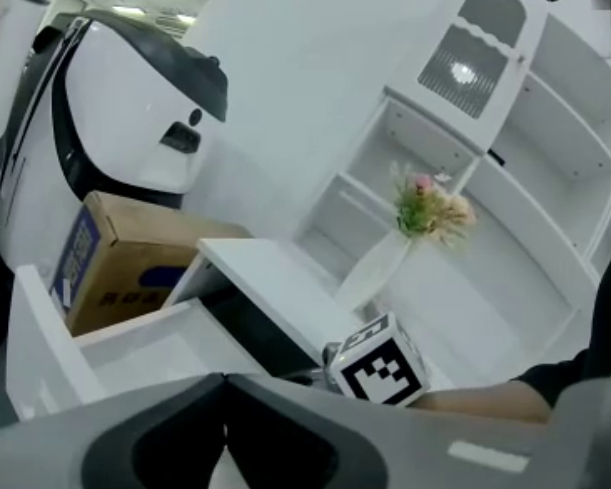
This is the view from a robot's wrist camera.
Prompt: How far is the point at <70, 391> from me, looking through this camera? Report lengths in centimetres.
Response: 9.0 cm

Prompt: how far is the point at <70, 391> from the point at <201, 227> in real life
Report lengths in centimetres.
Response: 58.2 cm

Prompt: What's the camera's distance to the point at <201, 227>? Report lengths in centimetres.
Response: 63.6 cm

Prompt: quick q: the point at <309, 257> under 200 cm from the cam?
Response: yes

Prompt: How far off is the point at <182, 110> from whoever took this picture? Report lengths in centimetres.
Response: 58.9 cm

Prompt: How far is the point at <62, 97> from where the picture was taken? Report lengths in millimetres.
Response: 386 mm

